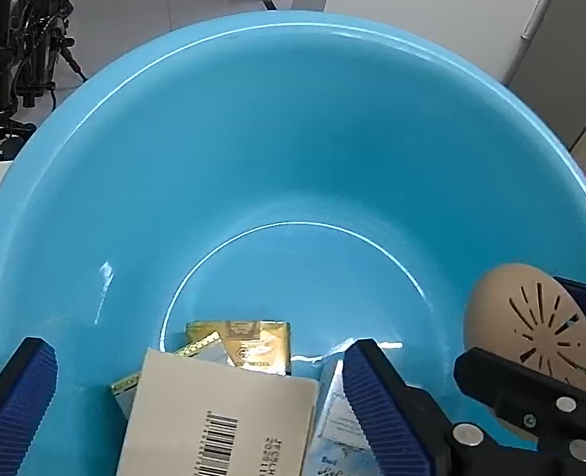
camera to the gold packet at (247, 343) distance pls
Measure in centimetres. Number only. 22
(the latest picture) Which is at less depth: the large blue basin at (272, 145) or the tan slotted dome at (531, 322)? tan slotted dome
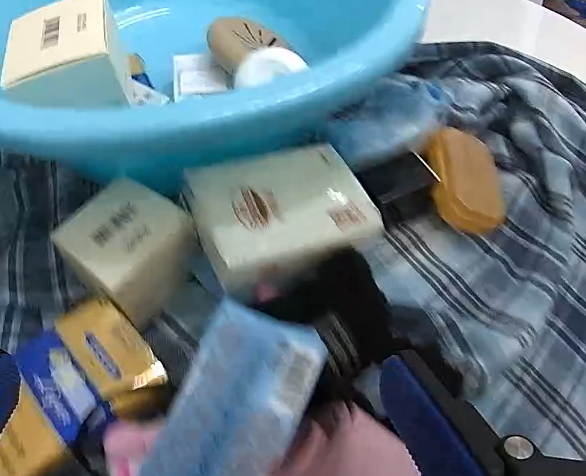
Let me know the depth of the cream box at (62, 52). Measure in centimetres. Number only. 17
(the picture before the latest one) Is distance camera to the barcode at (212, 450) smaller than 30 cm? yes
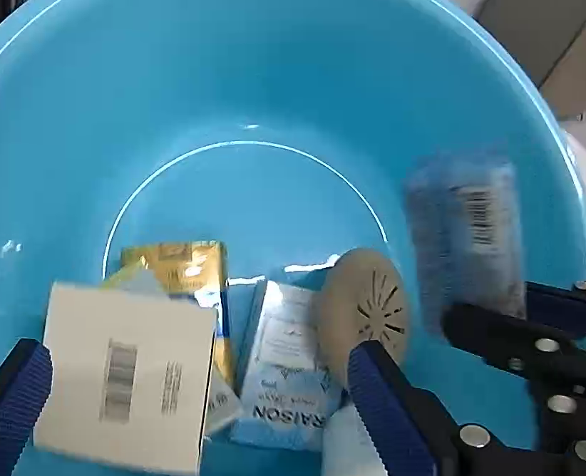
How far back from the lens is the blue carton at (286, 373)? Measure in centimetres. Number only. 22
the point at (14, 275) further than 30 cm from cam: no
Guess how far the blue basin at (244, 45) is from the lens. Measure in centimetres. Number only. 22
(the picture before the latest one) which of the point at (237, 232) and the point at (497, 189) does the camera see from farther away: point at (497, 189)
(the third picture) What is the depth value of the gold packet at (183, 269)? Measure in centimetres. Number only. 22
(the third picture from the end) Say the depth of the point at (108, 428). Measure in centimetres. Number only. 16
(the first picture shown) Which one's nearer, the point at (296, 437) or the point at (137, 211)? point at (296, 437)
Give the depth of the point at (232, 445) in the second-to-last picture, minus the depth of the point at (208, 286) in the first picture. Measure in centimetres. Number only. -11
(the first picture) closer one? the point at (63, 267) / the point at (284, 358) point at (63, 267)
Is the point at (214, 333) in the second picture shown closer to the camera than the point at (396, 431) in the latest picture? no
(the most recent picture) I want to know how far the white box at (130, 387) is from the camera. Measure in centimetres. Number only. 13
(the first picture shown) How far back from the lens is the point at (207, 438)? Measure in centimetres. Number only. 12
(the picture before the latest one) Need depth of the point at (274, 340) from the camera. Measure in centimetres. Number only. 15
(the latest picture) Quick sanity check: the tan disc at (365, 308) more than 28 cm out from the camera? no
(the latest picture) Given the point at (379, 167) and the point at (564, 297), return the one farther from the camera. point at (379, 167)
